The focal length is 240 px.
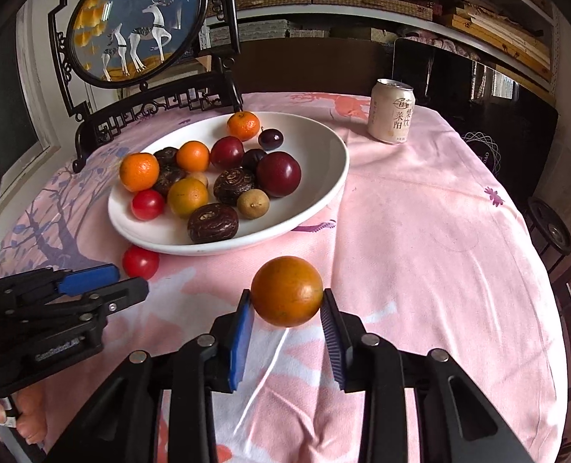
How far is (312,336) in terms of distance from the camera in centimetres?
13.7

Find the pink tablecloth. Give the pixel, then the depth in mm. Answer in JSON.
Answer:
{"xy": [426, 231], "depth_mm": 186}

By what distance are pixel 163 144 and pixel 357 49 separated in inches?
37.01

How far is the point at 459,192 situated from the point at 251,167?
22.9 cm

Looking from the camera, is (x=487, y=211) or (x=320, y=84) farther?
(x=320, y=84)

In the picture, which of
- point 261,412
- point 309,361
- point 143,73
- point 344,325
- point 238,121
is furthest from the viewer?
point 143,73

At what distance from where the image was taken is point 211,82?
38.2 centimetres

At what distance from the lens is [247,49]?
862 millimetres

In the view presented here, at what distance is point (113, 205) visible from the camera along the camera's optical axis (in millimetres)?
188

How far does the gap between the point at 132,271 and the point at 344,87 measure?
1.067 m

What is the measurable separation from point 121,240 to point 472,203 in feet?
1.227

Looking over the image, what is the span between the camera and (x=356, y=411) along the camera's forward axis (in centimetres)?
9.9

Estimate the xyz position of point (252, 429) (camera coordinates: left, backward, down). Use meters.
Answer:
(0.019, -0.097, 0.111)

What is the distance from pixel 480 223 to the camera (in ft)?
0.601

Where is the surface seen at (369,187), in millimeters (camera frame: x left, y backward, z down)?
(-85, -229, -46)

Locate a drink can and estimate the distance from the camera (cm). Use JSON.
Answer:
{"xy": [390, 111], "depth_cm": 27.0}

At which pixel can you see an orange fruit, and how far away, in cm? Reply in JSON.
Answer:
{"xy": [286, 291], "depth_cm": 10.4}

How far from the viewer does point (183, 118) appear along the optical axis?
1.415 feet

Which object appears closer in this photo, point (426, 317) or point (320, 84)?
point (426, 317)

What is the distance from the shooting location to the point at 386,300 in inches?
5.80
